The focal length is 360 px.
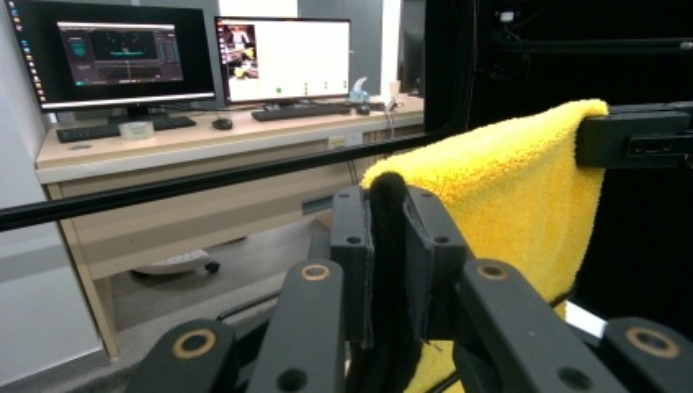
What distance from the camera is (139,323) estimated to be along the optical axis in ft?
4.630

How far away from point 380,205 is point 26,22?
5.230 feet

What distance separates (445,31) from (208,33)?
0.966 m

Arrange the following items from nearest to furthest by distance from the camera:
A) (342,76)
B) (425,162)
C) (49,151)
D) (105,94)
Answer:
(425,162)
(49,151)
(105,94)
(342,76)

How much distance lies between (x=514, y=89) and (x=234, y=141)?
1.064m

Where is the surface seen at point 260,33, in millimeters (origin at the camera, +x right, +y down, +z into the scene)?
(-366, -690, 1496)

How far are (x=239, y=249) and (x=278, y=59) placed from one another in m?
0.993

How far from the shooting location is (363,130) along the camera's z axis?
1.529 meters

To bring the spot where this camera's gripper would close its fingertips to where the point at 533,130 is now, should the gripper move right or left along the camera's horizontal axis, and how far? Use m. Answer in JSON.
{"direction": "right", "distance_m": 0.072}

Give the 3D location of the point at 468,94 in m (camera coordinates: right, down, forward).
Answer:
(0.457, -0.386, 1.334)

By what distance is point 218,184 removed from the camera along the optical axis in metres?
0.938

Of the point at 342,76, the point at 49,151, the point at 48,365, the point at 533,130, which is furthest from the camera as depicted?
the point at 342,76

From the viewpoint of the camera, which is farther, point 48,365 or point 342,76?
point 342,76

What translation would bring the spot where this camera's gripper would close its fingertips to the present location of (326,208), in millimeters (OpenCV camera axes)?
(-104, 47, 1484)

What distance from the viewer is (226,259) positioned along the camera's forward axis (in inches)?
71.78

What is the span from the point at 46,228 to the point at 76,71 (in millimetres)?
598

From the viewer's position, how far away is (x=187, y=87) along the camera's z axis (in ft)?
4.781

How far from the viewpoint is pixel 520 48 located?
4.066 ft

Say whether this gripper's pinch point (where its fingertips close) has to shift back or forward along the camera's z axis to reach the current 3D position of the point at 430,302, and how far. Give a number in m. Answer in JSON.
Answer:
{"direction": "back", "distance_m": 0.035}

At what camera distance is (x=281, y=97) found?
1642mm

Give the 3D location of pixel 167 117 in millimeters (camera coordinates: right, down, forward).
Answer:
(-736, -326, 1448)

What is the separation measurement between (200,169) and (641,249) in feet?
4.675

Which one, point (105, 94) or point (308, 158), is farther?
point (105, 94)

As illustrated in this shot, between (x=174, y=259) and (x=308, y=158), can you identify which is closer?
(x=308, y=158)

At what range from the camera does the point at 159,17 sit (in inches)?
52.45

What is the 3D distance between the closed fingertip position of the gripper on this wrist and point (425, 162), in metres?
0.026

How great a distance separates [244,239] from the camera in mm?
2005
